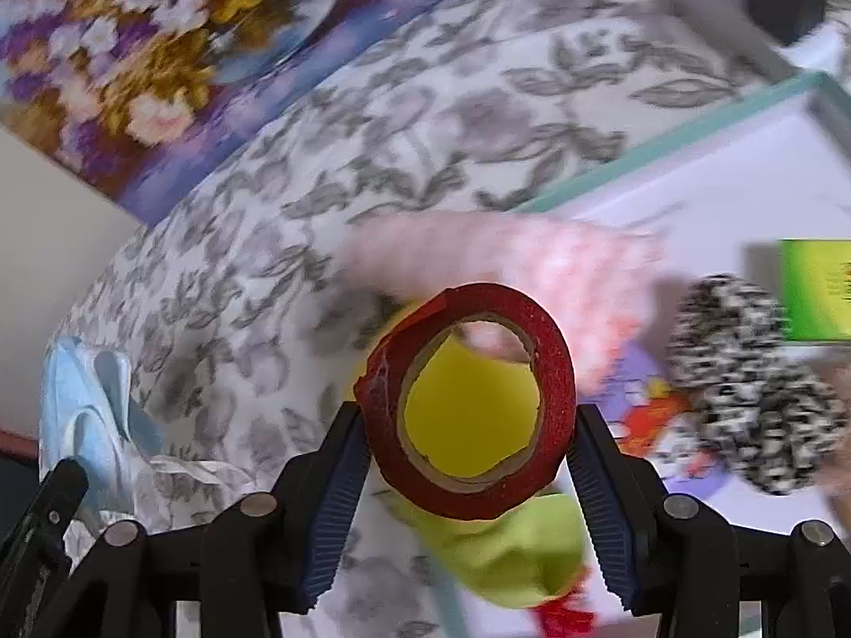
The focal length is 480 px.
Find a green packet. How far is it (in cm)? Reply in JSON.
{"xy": [841, 287], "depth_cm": 16.6}
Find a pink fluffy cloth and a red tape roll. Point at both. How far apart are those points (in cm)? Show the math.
Pink fluffy cloth: pixel (588, 273), depth ≈ 22.1 cm
Red tape roll: pixel (405, 350), depth ≈ 11.5 cm
Difference across the image ≈ 7.6 cm
Depth difference = 22.1 − 11.5 = 10.6 cm
Total distance = √(difference across the image² + depth difference²) = √(7.6² + 10.6²) = 13.0 cm
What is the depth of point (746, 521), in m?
0.176
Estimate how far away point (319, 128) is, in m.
0.413
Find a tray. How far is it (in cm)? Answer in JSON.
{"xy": [793, 159], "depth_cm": 21.5}
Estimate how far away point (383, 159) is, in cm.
35.1
